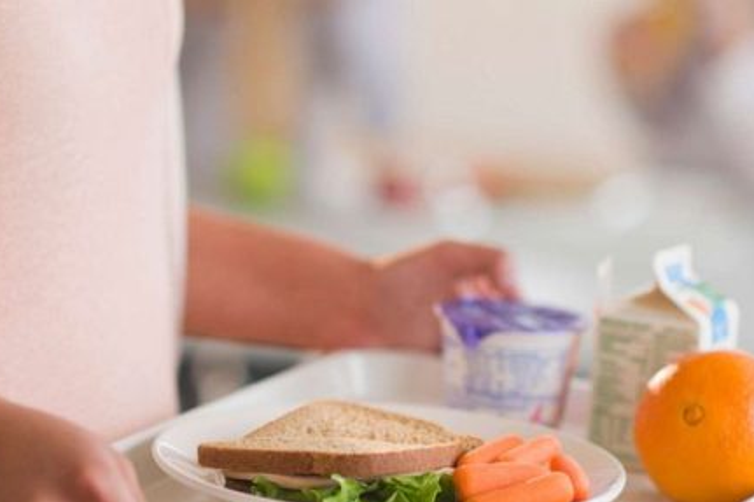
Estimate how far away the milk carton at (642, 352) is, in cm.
140.0
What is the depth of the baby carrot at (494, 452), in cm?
127.6
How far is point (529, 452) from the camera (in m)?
1.27
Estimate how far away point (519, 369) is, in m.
1.44
